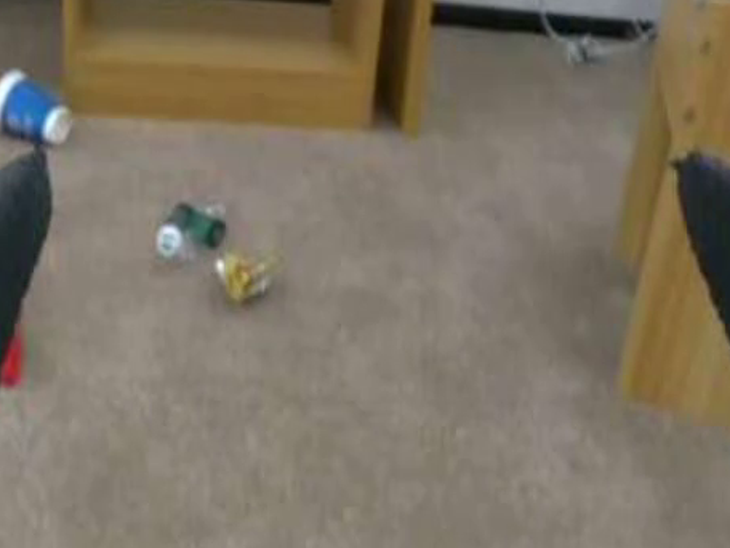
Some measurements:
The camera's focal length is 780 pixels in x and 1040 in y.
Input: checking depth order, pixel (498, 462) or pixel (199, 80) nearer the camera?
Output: pixel (498, 462)
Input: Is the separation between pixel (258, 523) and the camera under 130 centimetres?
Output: yes
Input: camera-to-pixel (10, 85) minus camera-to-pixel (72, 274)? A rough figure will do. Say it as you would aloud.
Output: twenty-three centimetres
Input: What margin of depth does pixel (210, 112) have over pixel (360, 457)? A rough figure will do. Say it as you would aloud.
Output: fifty-five centimetres
